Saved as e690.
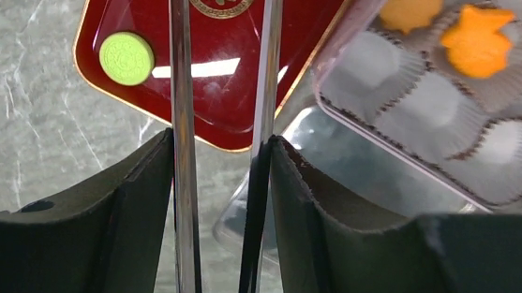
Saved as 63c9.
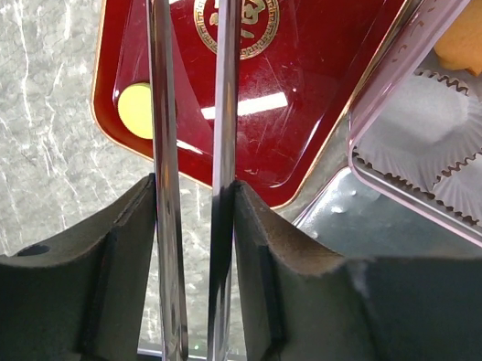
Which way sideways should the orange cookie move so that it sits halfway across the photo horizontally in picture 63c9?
left

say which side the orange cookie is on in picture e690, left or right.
right

